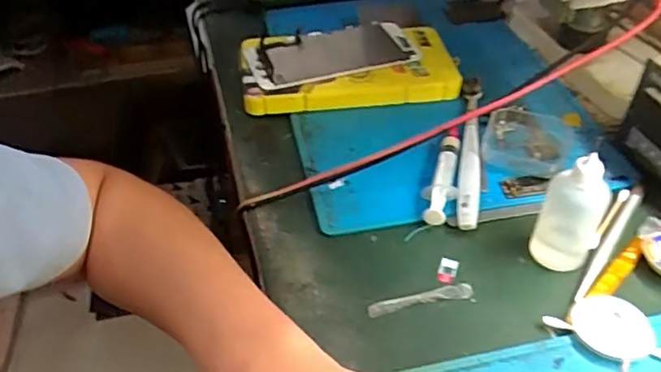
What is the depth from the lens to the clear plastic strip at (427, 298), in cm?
36.4
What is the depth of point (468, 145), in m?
0.458
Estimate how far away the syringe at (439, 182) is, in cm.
44.2
